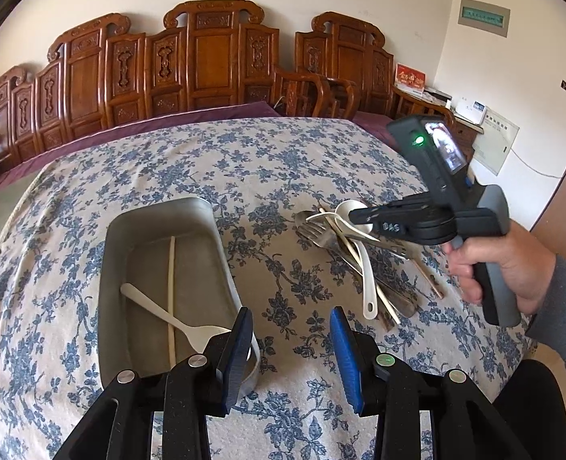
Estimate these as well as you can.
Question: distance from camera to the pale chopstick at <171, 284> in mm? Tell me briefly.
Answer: It's about 241 mm away.

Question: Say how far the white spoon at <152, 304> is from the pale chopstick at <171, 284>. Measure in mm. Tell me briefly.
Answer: Just about 36 mm.

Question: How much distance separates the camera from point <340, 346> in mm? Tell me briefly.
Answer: 94 mm, roughly.

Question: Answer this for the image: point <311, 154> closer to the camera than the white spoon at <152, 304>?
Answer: No

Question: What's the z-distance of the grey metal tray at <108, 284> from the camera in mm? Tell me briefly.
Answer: The depth is 187 mm.

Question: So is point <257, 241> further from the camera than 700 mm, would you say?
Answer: No

